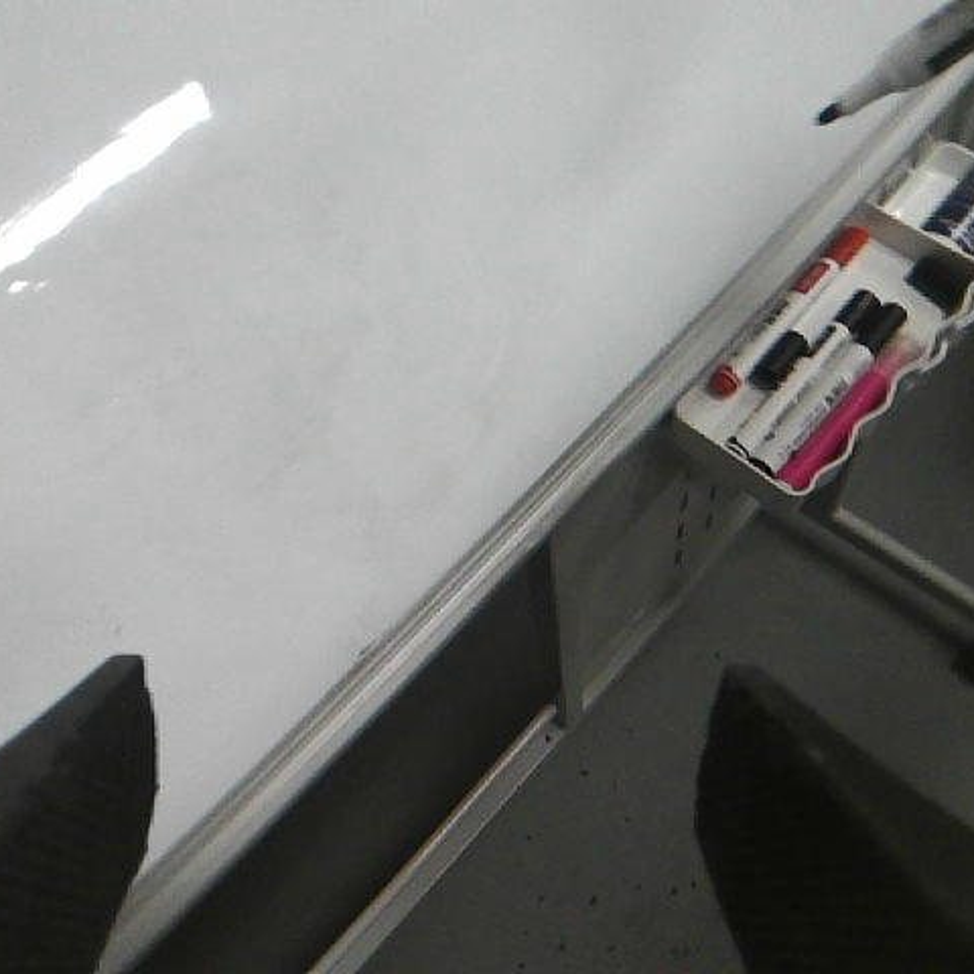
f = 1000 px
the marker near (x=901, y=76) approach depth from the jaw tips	182 millimetres
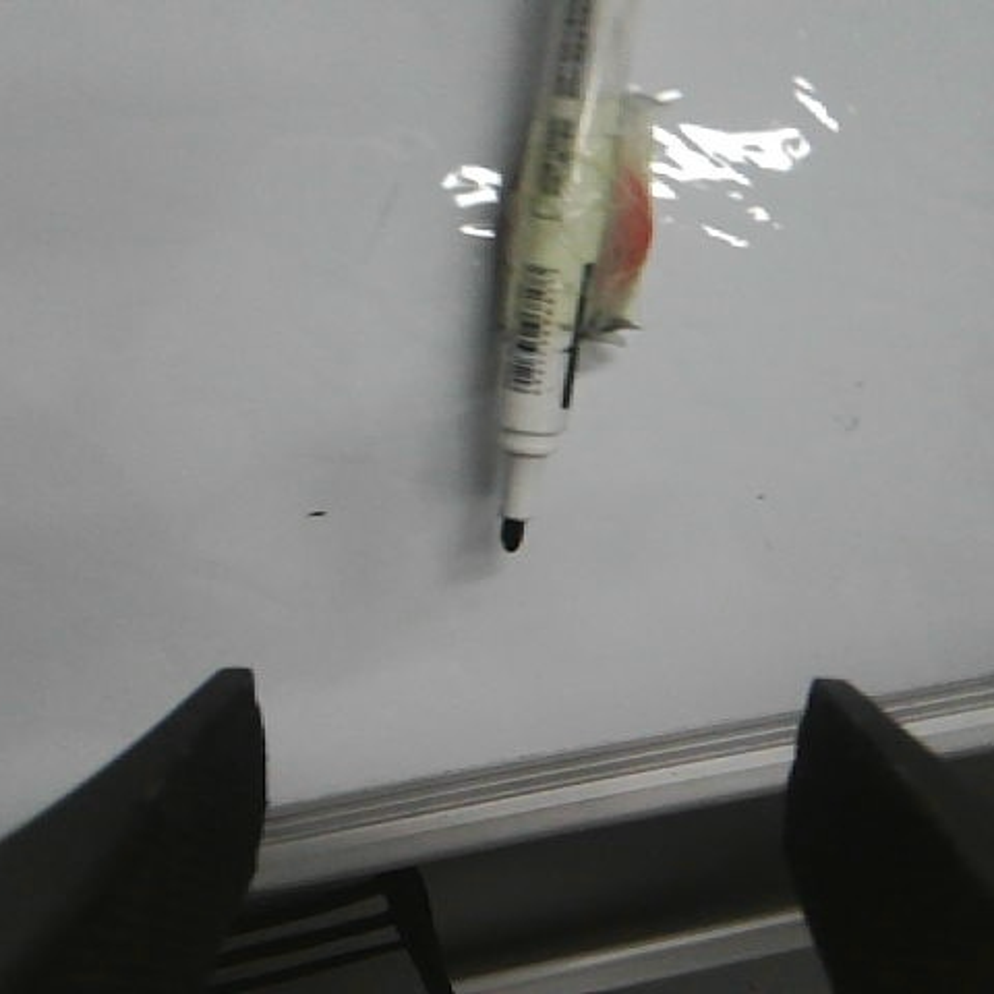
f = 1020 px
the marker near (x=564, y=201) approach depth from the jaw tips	87 millimetres
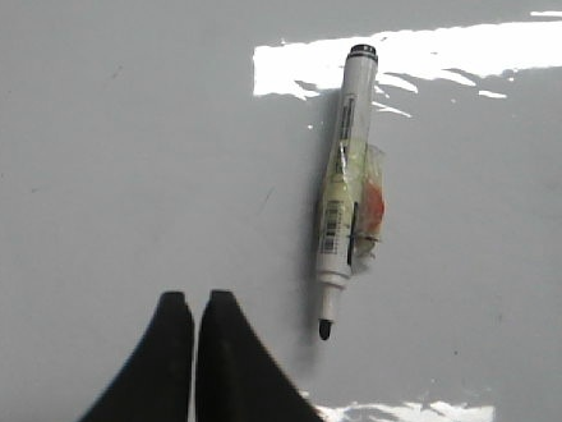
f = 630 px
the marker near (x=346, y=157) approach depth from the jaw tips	165 millimetres
